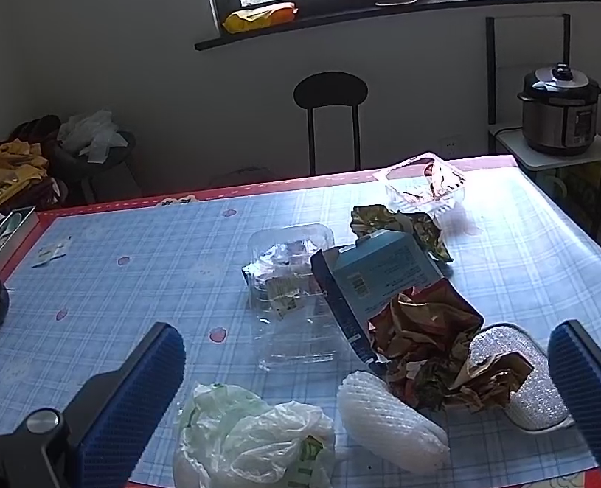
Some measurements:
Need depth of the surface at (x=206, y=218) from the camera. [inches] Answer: 34.6 in
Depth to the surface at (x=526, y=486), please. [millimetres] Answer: 350 mm
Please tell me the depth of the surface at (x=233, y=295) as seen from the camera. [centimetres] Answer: 68.2 cm
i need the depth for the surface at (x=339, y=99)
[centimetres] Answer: 141.8 cm
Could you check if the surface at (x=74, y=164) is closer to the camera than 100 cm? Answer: No
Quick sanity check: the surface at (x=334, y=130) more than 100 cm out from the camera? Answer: Yes
